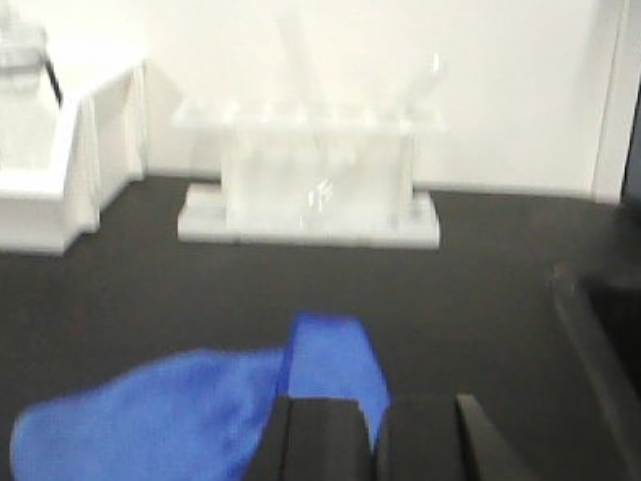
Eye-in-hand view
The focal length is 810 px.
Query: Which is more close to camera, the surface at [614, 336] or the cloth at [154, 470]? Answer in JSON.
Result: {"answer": "cloth at [154, 470]"}
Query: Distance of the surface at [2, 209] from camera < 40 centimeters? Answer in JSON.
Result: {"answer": false}
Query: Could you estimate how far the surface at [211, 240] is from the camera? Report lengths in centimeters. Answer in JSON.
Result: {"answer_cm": 67.1}
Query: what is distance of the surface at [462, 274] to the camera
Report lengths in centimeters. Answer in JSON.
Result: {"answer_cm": 62.2}
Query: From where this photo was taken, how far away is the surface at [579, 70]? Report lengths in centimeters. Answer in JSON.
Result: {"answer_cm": 76.8}
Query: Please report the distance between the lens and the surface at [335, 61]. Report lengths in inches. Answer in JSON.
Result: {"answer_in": 30.7}
